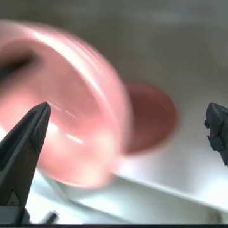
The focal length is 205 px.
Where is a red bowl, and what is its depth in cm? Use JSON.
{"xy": [153, 119], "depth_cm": 36.2}
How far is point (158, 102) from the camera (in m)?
0.39
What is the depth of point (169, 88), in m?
0.40
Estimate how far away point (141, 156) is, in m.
0.32
